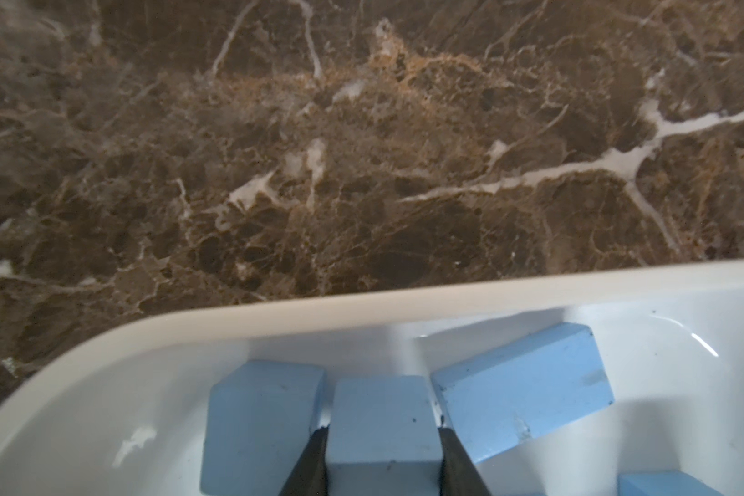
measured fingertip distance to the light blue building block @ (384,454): 20 mm.
